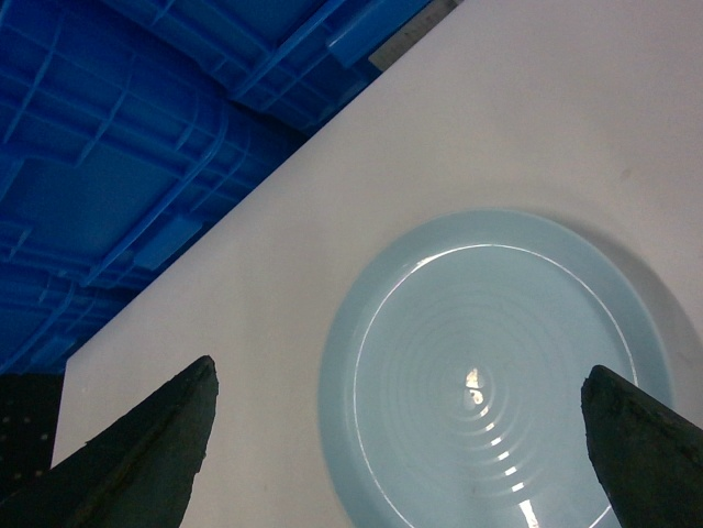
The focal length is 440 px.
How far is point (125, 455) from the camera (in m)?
0.07
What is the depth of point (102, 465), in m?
0.07
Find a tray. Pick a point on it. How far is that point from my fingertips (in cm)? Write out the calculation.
Where the fingertips would meet: pixel (398, 374), depth ≈ 10.1 cm
Tray: pixel (494, 375), depth ≈ 22.5 cm
Ahead = object depth - fingertip depth = 22.5 - 10.1 = 12.4 cm
Right of the fingertips ≈ 6.0 cm
Down from the fingertips ≈ 2.9 cm
Total distance = sqrt(ahead^2 + right^2 + down^2) = sqrt(12.4^2 + 6.0^2 + 2.9^2) = 14.1 cm
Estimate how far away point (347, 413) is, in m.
0.28
